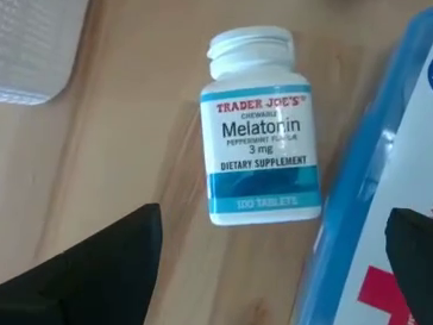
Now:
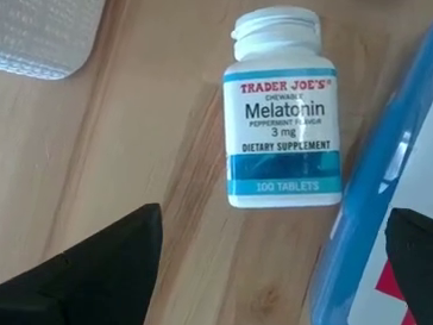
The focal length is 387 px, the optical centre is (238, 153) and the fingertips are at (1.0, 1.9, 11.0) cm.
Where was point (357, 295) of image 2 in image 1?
[340, 307]
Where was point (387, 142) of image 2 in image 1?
[363, 154]
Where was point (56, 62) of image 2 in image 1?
[35, 88]
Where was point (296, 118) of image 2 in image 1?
[272, 135]
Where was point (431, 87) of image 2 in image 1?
[402, 99]
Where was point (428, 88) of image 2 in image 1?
[400, 100]
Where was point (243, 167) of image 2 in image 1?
[223, 186]
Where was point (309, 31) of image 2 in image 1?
[282, 49]
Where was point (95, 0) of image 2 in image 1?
[72, 25]
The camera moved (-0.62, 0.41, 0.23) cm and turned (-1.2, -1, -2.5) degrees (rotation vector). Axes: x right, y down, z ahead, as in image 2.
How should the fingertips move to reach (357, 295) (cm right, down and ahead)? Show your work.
In image 1: (340, 307)
Lens distortion: small
Without the rotation = (340, 307) rotated by (1.2, 1, 2.5) degrees = (340, 303)
Disparity in x = 340 - 357 = -17 px
Pixels from centre = 340 - 238 = 102 px
Depth = (focal length * move right - pixels from centre * move ahead) / disparity = (387 * (-0.62) - 102 * 0.23) / (-17) = (-239.94 - 23.46) / (-17) = -263.4 / (-17) = 15.5 cm
Right of the camera = (x - centre x) * depth / focal length = (357 - 238) * 15.5 / 387 = 4.8 cm
Down from the camera = (y - centre y) * depth / focal length = (295 - 153) * 15.5 / 387 = 5.7 cm
Offset = (right, down, depth) - fingertips = (4.8, 5.7, 15.5) - (1.0, 1.9, 11.0) = (3.8, 3.8, 4.5) cm
Is that point where the fingertips would close? no
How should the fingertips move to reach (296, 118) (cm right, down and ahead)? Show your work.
In image 1: (272, 135)
Lens distortion: small
Without the rotation = (272, 135) rotated by (1.2, 1, 2.5) degrees = (280, 128)
Disparity in x = 280 - 296 = -16 px
Pixels from centre = 280 - 238 = 42 px
Depth = (focal length * move right - pixels from centre * move ahead) / disparity = (387 * (-0.62) - 42 * 0.23) / (-16) = (-239.94 - 9.66) / (-16) = -249.6 / (-16) = 15.6 cm
Right of the camera = (x - centre x) * depth / focal length = (296 - 238) * 15.6 / 387 = 2.3 cm
Down from the camera = (y - centre y) * depth / focal length = (118 - 153) * 15.6 / 387 = -1.4 cm
Offset = (right, down, depth) - fingertips = (2.3, -1.4, 15.6) - (1.0, 1.9, 11.0) = (1.3, -3.3, 4.6) cm
Is that point where the fingertips would close? no
